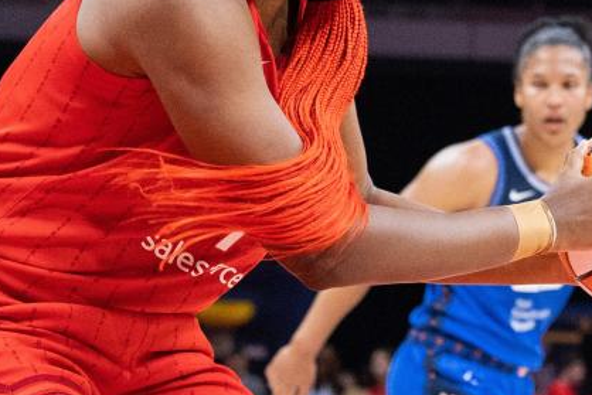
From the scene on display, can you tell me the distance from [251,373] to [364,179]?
48.6 feet

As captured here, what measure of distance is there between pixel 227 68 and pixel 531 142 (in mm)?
3085

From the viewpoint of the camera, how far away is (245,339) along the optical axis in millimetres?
18947

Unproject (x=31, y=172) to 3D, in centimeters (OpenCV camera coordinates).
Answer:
(-42, -4, 303)

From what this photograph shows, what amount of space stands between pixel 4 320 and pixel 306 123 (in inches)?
23.2

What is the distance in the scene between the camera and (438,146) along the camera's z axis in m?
19.3

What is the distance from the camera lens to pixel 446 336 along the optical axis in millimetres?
5819

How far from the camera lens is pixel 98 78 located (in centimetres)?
298

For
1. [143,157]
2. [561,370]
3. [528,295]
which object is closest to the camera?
[143,157]

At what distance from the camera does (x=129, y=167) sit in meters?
2.99

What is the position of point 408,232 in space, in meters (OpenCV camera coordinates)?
(0.18, 0.06, 3.05)

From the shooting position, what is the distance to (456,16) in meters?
18.1

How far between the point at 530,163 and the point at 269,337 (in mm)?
13152

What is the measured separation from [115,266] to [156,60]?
0.39 m

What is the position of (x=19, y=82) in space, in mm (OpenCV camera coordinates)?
(-454, -189, 3088)

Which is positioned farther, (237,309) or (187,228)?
(237,309)

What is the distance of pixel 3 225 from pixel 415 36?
49.8 ft

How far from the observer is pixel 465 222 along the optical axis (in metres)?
3.09

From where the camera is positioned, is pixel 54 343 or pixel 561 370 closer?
pixel 54 343

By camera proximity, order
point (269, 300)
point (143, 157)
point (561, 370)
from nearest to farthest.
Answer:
point (143, 157)
point (561, 370)
point (269, 300)

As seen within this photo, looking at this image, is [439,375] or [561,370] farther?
[561,370]

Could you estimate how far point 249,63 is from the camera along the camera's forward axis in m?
2.91

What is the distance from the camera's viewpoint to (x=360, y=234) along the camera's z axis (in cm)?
304
